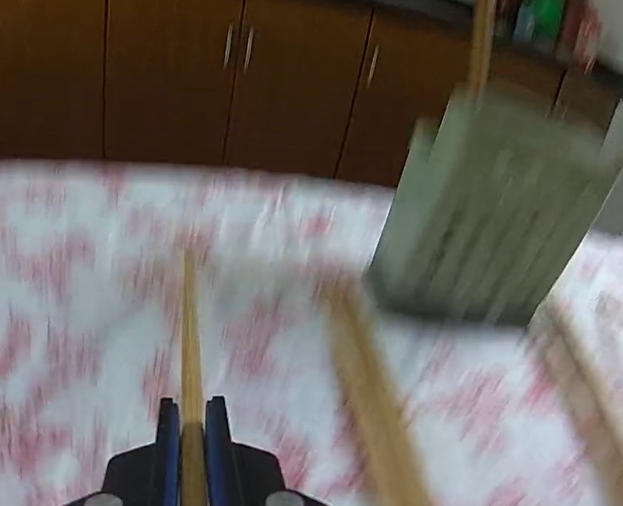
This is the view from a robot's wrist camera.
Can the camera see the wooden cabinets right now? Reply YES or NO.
YES
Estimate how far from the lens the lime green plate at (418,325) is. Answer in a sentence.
I'd need a view that shows the lime green plate, and this one doesn't.
